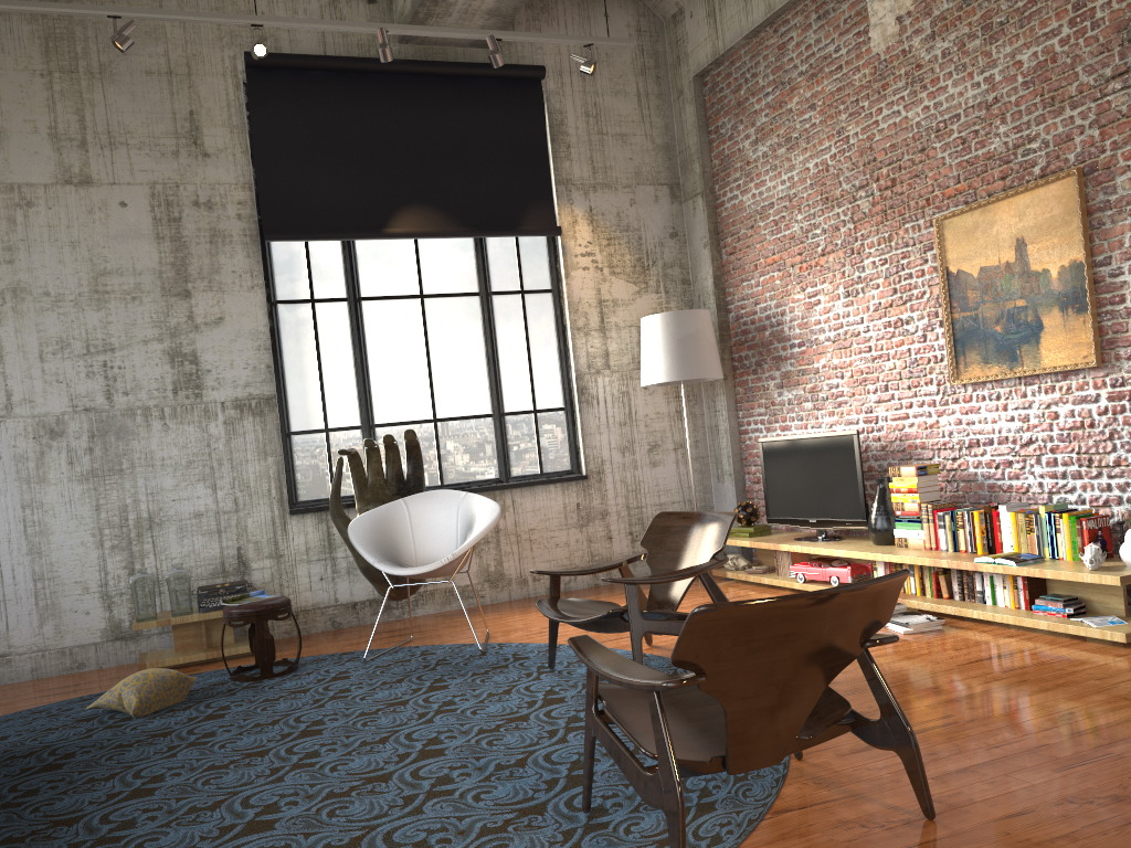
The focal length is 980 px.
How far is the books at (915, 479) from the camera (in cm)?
633.3
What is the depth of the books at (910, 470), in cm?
633.8
